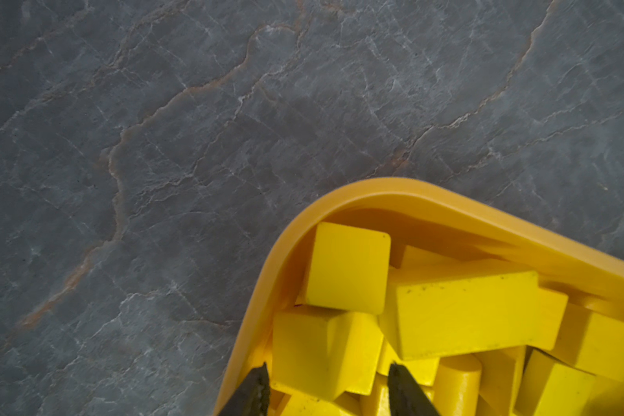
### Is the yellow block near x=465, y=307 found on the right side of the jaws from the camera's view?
Yes.

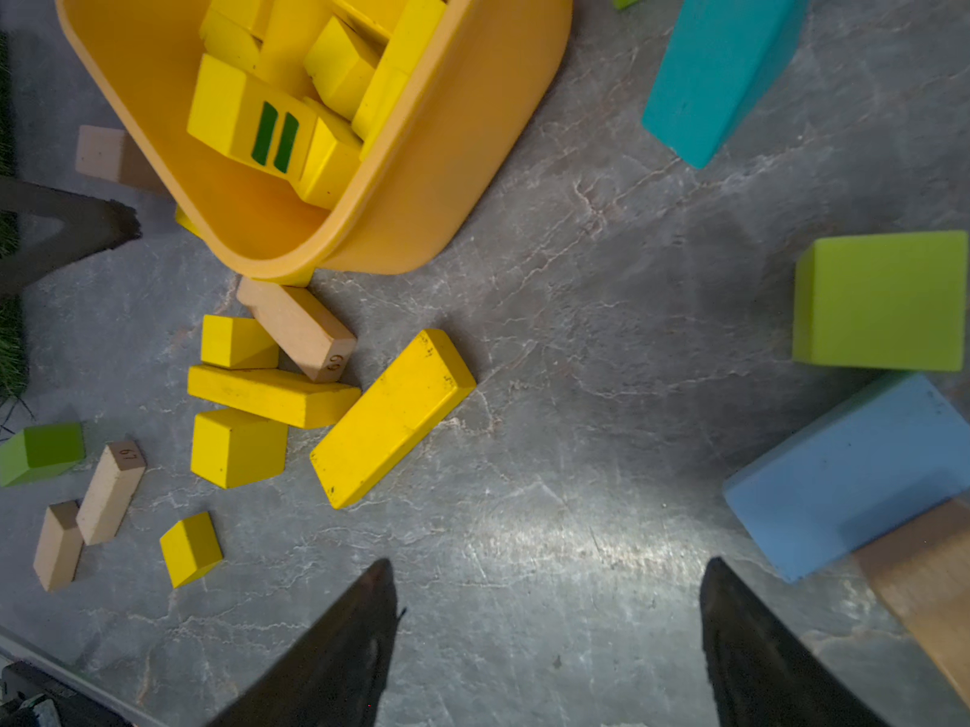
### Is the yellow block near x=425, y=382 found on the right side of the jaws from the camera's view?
No.

